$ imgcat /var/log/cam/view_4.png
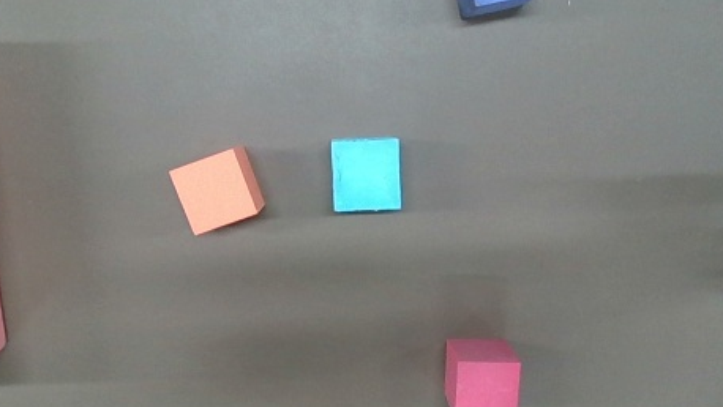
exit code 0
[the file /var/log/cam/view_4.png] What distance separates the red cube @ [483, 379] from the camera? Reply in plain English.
The camera is separated from the red cube @ [483, 379] by 56.0 cm.

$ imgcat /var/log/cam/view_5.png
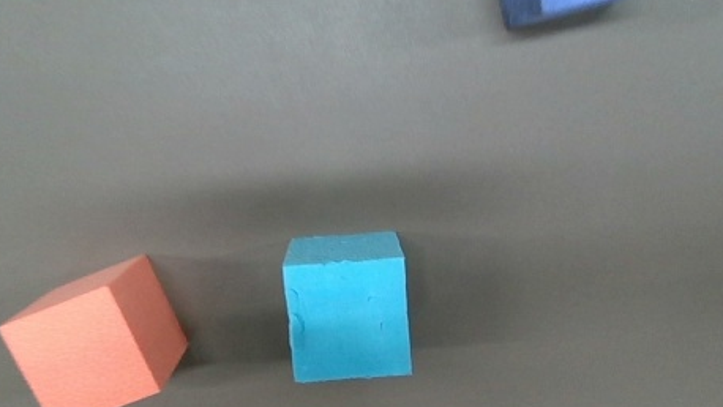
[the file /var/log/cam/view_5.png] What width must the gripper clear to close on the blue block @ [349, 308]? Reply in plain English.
To fit around the blue block @ [349, 308], the fingers should spread 5.8 cm.

